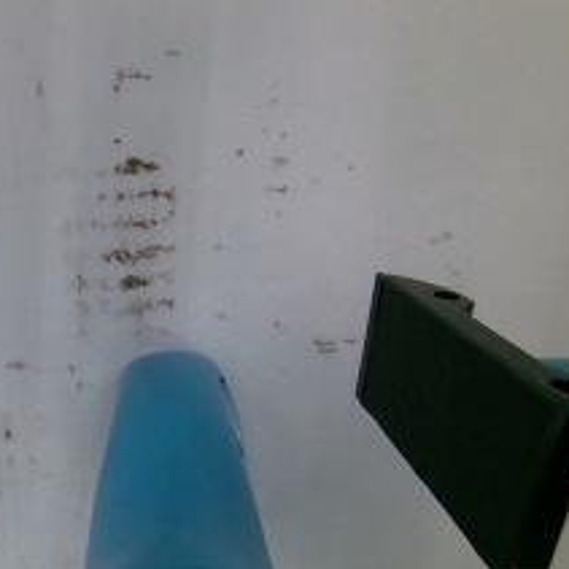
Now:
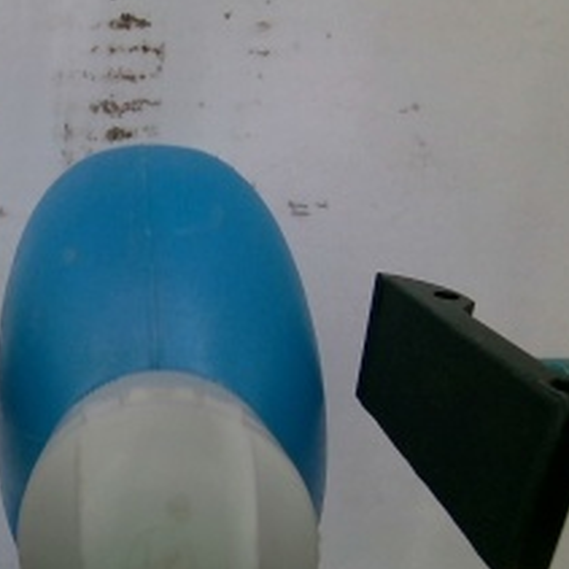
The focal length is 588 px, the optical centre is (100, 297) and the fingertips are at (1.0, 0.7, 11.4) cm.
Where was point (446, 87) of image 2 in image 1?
[480, 213]
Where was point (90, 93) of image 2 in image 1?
[101, 242]
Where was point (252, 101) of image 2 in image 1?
[271, 240]
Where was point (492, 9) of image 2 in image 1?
[529, 127]
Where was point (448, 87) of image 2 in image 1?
[483, 213]
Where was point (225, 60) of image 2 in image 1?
[240, 200]
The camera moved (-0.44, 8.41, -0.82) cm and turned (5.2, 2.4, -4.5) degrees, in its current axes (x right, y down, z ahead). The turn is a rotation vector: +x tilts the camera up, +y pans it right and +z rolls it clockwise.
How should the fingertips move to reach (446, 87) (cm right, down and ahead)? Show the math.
In image 1: (480, 213)
Lens distortion: small
Without the rotation = (480, 213) rotated by (-5.2, -2.4, 4.5) degrees = (447, 296)
Disparity in y = 296 - 87 = 209 px
Pixels from centre = 296 - 297 = -1 px
Depth = (focal length * move down - pixels from centre * move ahead) / disparity = (588 * 8.41 - (-1) * (-0.82)) / 209 = (4945.08 - 0.82) / 209 = 4944.26 / 209 = 23.7 cm
Right of the camera ~ 14.1 cm
Down from the camera ~ -8.5 cm
From the fingertips = (right, down, depth) - fingertips = (14.1, -8.5, 23.7) - (1.0, 0.7, 11.4) = (13.1, -9.2, 12.3) cm
Between the fingers? no
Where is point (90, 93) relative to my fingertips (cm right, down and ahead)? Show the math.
In image 1: (101, 242)
Lens distortion: small
Without the rotation = (101, 242) rotated by (-5.2, -2.4, 4.5) degrees = (79, 295)
Disparity in y = 295 - 93 = 202 px
Pixels from centre = 295 - 297 = -2 px
Depth = (focal length * move down - pixels from centre * move ahead) / disparity = (588 * 8.41 - (-2) * (-0.82)) / 202 = (4945.08 - 1.64) / 202 = 4943.44 / 202 = 24.5 cm
Right of the camera = (x - centre x) * depth / focal length = (90 - 100) * 24.5 / 588 = -0.4 cm
Down from the camera = (y - centre y) * depth / focal length = (93 - 297) * 24.5 / 588 = -8.5 cm
From the fingertips = (right, down, depth) - fingertips = (-0.4, -8.5, 24.5) - (1.0, 0.7, 11.4) = (-1.4, -9.2, 13.1) cm
Between the fingers? no
